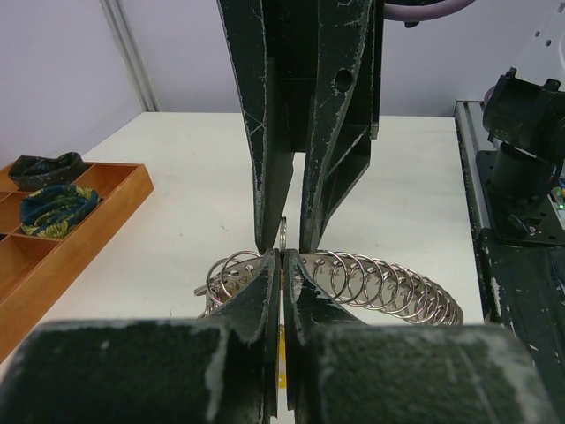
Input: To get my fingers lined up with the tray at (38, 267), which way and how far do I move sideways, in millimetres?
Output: 268 to the left
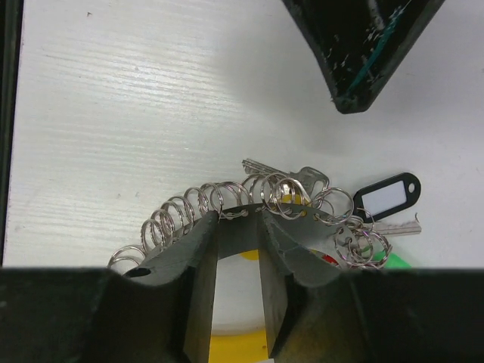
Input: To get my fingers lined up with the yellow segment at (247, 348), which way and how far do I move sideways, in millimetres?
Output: 5 to the right
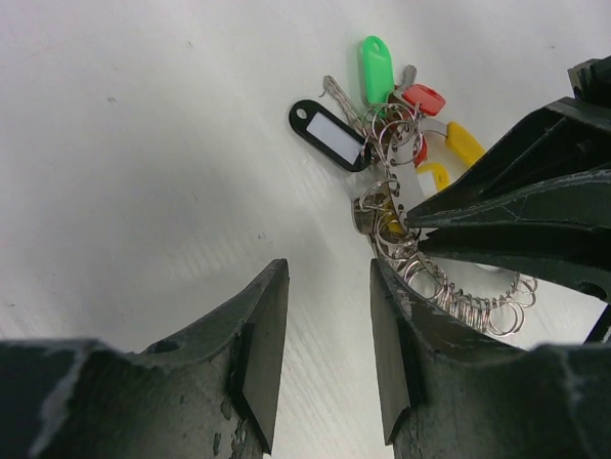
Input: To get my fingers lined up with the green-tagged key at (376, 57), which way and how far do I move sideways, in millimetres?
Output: 27 to the right
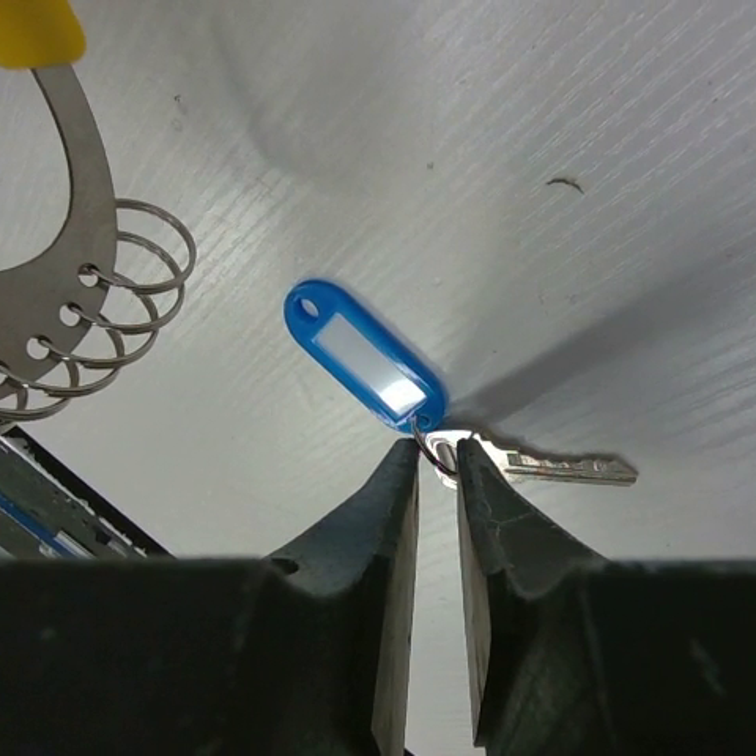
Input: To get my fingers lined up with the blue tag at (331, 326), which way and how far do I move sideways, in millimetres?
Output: 26 to the left
